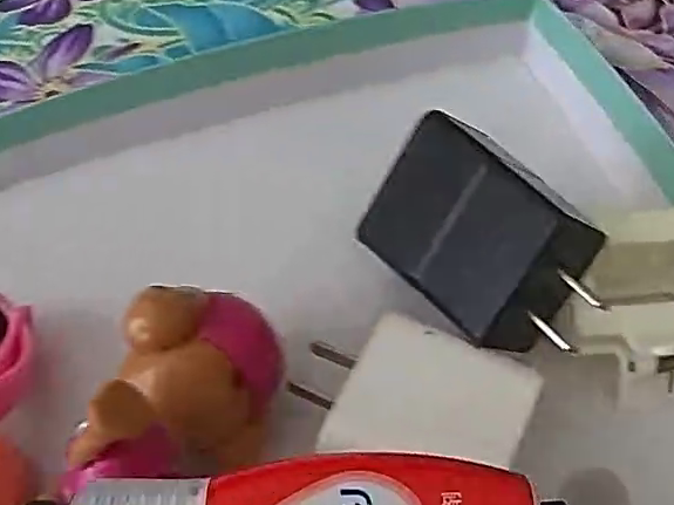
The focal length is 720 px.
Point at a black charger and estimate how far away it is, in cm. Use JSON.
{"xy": [469, 222], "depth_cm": 16.6}
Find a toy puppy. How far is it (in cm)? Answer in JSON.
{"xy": [186, 375], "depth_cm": 15.7}
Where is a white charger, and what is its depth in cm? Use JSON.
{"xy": [434, 398], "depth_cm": 15.9}
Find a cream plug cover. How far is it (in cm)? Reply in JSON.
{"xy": [658, 270], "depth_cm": 17.6}
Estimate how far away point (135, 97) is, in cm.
22.6
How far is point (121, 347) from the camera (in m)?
0.203
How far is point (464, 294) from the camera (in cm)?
16.6
